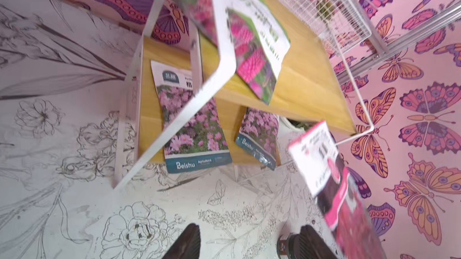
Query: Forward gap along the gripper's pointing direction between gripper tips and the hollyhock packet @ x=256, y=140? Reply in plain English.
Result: In the gripper's forward direction, the gap from the tips to the hollyhock packet @ x=256, y=140 measures 10.4 in.
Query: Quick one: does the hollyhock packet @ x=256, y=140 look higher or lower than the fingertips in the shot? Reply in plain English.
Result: The hollyhock packet @ x=256, y=140 is higher in the shot.
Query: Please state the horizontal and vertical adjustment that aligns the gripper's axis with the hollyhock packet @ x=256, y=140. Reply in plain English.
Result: To center the hollyhock packet @ x=256, y=140 on the tool axis, the gripper moves 0.3 in to the right and 4.2 in down.
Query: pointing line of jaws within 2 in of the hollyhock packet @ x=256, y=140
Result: no
